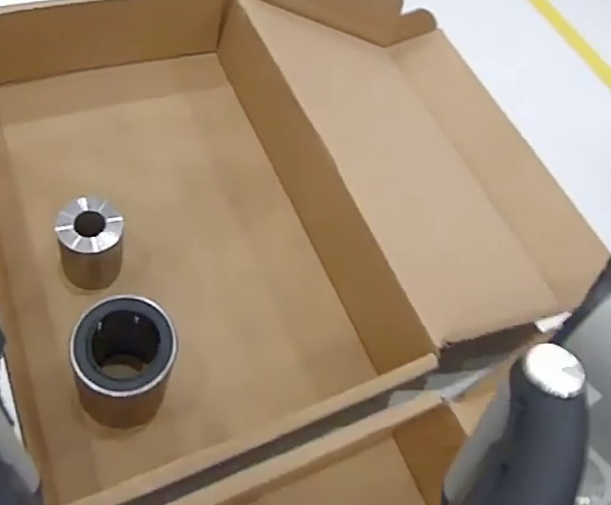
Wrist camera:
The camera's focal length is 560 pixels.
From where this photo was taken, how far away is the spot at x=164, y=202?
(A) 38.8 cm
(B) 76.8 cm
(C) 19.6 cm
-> (A)
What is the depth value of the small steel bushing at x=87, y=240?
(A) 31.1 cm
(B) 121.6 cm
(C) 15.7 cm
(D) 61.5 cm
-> (A)
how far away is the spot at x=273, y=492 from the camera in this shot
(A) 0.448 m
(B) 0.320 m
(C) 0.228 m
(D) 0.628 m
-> (B)
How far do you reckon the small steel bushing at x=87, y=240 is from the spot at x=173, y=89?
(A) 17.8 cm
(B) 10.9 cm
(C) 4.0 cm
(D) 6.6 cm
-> (A)
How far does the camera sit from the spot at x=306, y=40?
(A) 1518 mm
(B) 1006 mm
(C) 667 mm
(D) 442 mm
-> (D)
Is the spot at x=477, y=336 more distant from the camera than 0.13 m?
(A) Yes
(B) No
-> (A)
